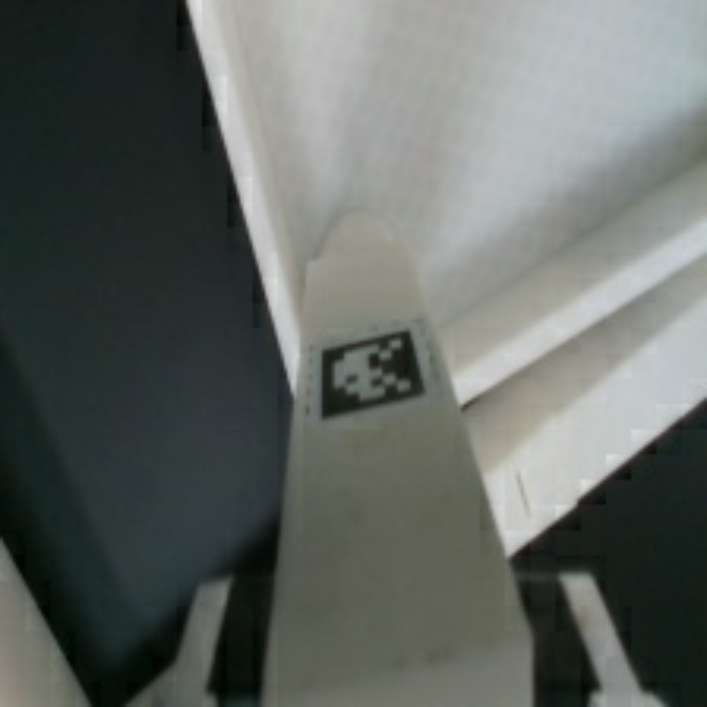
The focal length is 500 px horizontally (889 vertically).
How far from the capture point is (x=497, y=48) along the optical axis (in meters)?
0.167

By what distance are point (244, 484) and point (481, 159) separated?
11.4 centimetres

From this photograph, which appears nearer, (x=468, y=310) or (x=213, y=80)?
(x=213, y=80)

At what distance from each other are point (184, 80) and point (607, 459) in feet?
0.524

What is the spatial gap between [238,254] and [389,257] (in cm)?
6.9

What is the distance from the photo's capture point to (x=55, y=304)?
7.12 inches

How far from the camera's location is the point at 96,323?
0.183 metres

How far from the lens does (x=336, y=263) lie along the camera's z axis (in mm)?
140

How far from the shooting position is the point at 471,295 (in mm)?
184

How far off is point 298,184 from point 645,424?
12.6 cm

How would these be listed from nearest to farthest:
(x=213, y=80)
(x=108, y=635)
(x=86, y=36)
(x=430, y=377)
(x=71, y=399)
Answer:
(x=430, y=377)
(x=213, y=80)
(x=86, y=36)
(x=71, y=399)
(x=108, y=635)

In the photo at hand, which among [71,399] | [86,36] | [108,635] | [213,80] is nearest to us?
[213,80]

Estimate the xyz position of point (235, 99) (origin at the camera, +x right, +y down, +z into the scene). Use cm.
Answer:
(-3.4, -3.9, 13.9)

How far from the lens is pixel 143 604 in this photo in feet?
0.683

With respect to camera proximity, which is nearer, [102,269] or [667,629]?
[102,269]

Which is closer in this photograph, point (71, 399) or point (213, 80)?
point (213, 80)

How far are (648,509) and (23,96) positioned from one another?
25.0 cm

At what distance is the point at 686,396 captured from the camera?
6.54 inches

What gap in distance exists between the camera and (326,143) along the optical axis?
0.171m

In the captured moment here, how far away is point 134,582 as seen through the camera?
0.676 feet

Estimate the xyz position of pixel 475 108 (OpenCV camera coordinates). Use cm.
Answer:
(4.0, -4.6, 17.1)

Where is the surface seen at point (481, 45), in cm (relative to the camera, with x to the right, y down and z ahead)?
(4.1, -5.7, 16.7)

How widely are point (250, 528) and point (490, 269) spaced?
0.362 feet
